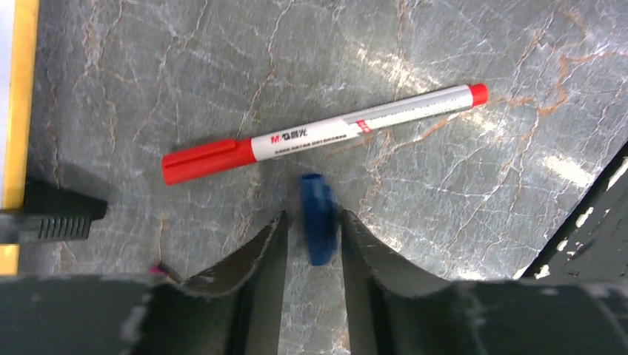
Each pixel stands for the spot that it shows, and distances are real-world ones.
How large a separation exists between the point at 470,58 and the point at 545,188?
7.3 cm

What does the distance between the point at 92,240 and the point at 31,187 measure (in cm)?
3.4

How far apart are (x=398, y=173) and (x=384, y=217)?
0.022m

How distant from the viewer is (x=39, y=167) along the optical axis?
14.3 centimetres

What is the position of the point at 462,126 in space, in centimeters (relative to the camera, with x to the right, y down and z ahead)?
(6.4, -2.3, 14.3)

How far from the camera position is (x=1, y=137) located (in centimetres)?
11.6

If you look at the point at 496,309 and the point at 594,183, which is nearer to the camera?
the point at 496,309

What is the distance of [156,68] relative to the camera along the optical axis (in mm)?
134

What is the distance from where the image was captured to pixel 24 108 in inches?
4.60

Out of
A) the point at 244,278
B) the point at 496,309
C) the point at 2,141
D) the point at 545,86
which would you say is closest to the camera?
the point at 496,309

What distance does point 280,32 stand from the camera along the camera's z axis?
0.131 metres

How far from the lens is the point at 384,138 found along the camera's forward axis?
14.3 cm

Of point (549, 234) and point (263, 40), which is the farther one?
point (549, 234)

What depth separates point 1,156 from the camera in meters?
0.118

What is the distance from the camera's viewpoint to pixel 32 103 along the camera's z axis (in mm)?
136

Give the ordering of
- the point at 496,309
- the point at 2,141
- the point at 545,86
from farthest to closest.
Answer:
the point at 545,86
the point at 2,141
the point at 496,309

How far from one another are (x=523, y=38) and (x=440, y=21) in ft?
0.120

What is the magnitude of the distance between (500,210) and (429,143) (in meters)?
0.049

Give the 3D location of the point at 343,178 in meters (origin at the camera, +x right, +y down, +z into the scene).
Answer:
(0.011, 0.000, 0.148)

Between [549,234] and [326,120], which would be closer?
[326,120]

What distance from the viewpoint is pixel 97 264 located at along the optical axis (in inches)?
6.16

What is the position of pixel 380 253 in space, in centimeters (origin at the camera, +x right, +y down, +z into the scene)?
(1.8, 2.2, 9.4)

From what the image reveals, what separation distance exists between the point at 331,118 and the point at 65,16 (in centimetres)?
11.5
